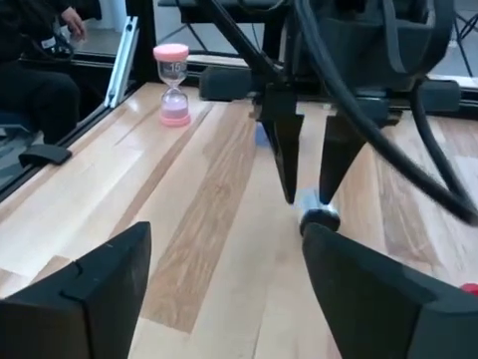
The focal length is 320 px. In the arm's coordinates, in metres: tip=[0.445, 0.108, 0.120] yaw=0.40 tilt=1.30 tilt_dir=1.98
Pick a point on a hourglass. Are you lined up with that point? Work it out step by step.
Hourglass: pixel (172, 86)
Going straight down, the gripper lands: below the picture
Error right in the picture ≈ -0.047 m
Error up in the picture ≈ 0.343 m
Picture right, in the arm's axes = (cos(yaw), sin(yaw)) = (cos(0.40), sin(0.40)) = (0.921, 0.389)
Picture up, in the arm's axes = (-sin(yaw), cos(yaw)) = (-0.389, 0.921)
Move = error right × picture right + error up × picture up = -0.047 × (0.921, 0.389) + 0.343 × (-0.389, 0.921) = (-0.177, 0.298) m
Goal = tip + move = (0.445, 0.108) + (-0.177, 0.298) = (0.268, 0.406) m
Length of the move = √((-0.177)² + 0.298²) = 0.347 m
Lined up (within 0.02 m)? 0.347 ≥ 0.02, so no
